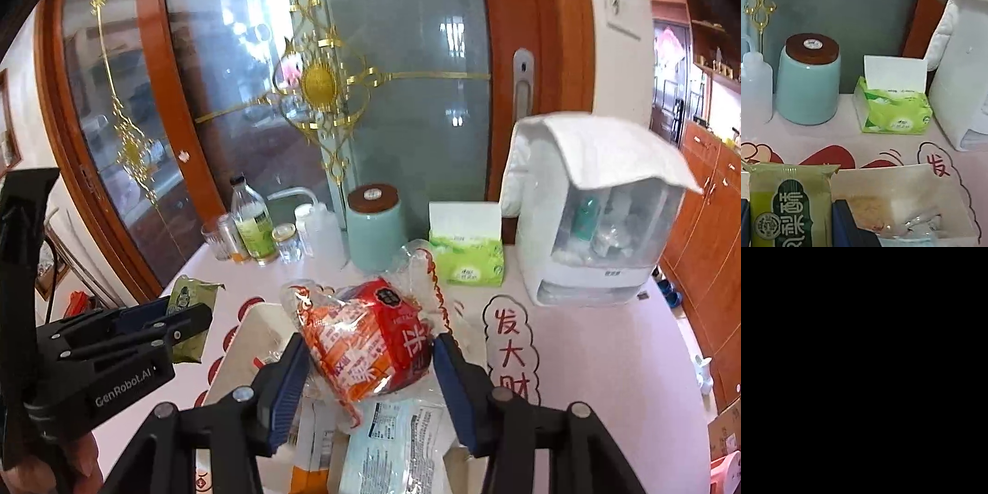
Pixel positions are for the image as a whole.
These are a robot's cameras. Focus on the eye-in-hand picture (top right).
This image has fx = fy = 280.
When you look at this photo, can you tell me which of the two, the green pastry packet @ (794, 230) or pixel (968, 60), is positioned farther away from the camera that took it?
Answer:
pixel (968, 60)
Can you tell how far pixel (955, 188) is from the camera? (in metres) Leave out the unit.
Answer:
0.352
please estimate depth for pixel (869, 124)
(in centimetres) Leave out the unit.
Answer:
48.4
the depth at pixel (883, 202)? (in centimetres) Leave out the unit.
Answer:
37.8
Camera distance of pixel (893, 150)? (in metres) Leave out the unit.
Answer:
0.494
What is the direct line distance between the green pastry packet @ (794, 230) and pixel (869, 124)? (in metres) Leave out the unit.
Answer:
0.382
